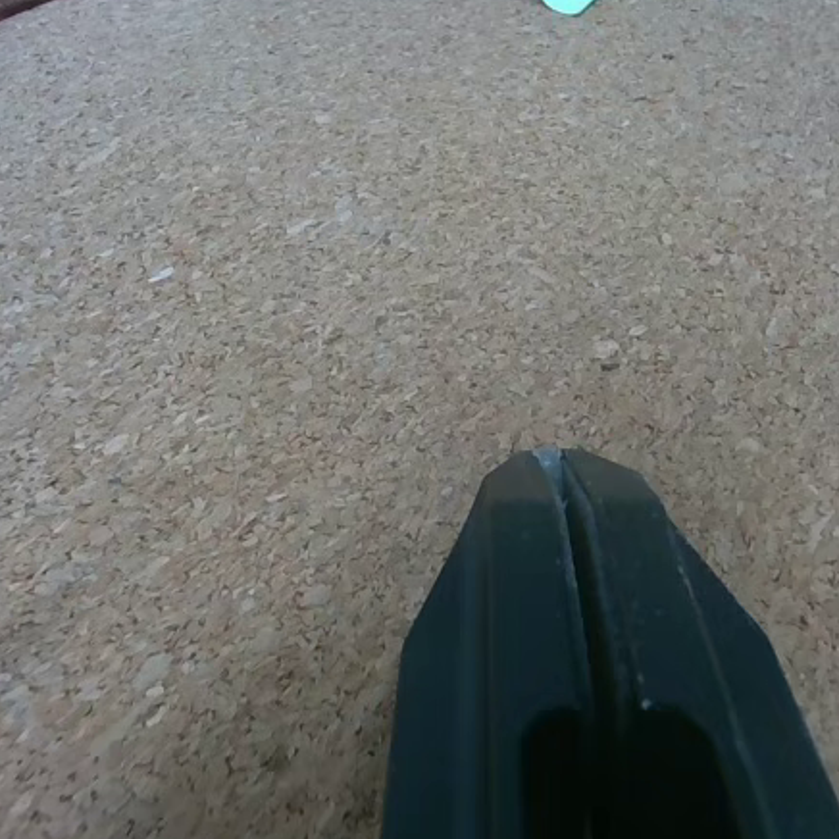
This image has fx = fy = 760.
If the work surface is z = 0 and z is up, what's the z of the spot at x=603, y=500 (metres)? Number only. 0.017
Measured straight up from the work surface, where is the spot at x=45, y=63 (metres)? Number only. 0.000
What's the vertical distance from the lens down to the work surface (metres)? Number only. 0.090
